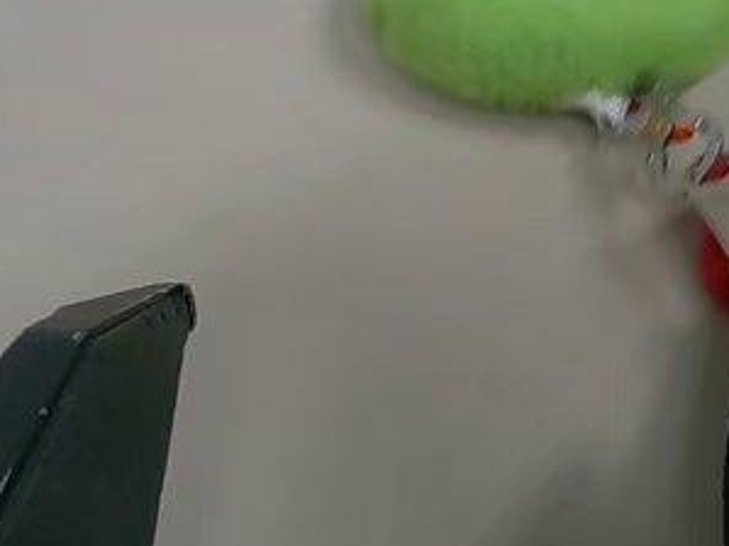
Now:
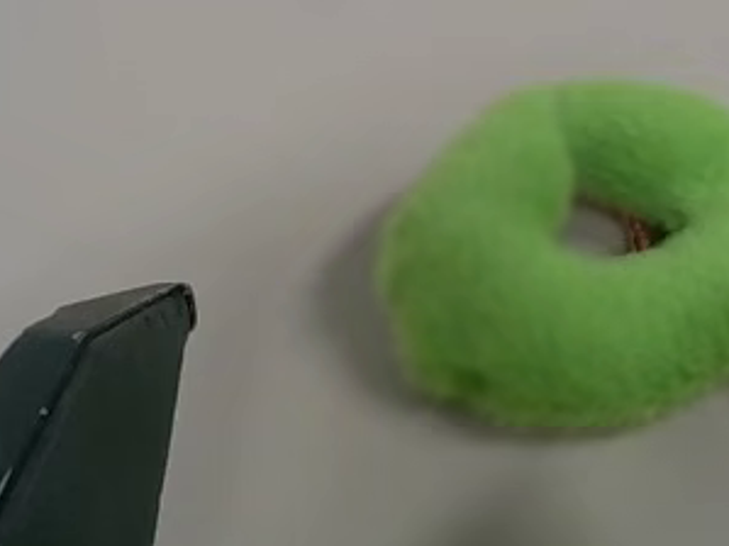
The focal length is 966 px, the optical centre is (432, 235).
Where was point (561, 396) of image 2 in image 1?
moved
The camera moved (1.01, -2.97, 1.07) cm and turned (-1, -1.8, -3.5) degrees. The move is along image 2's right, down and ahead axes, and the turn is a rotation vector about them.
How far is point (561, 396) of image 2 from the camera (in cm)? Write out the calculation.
In image 1: it moved, so can't triangulate
Depth ≈ 12.8 cm
